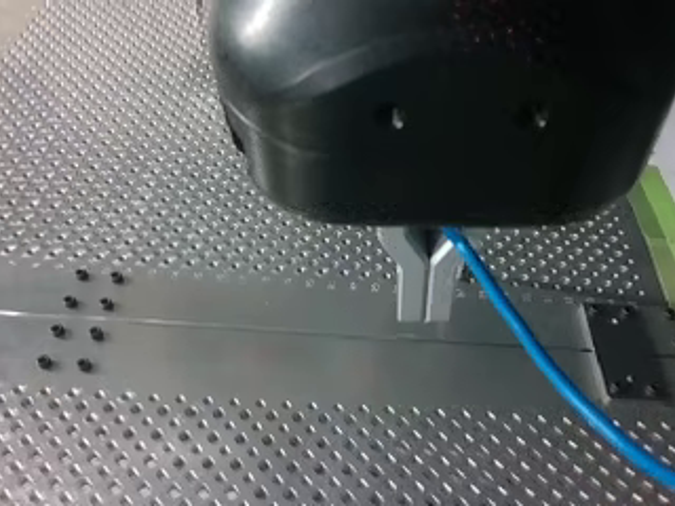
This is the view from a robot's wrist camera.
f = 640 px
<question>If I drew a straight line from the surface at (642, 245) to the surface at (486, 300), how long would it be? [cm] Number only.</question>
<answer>18.9</answer>
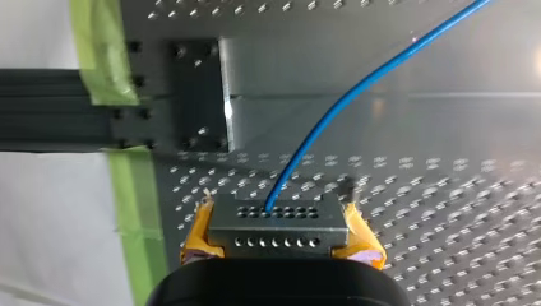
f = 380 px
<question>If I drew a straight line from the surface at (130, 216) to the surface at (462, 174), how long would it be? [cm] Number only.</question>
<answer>31.5</answer>
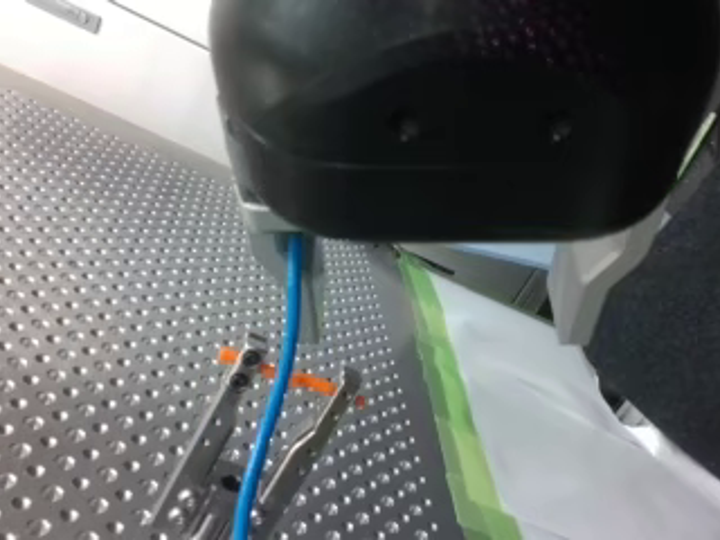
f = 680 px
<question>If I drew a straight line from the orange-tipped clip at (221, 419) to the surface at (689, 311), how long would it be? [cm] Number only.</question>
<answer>74.5</answer>
